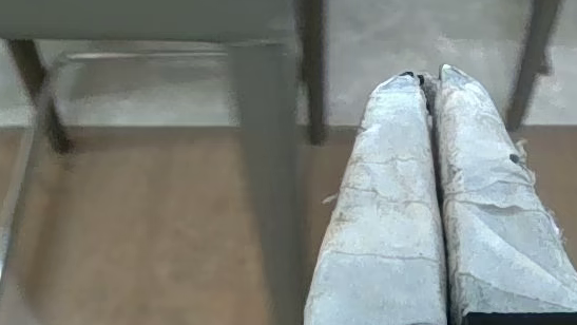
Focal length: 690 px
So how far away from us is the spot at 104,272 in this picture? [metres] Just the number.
0.928
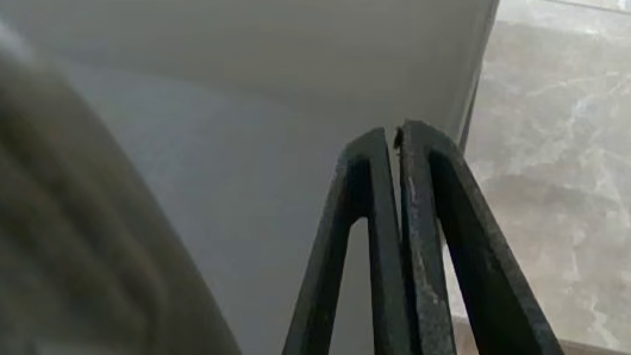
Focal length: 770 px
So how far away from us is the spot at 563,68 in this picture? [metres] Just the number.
1.126
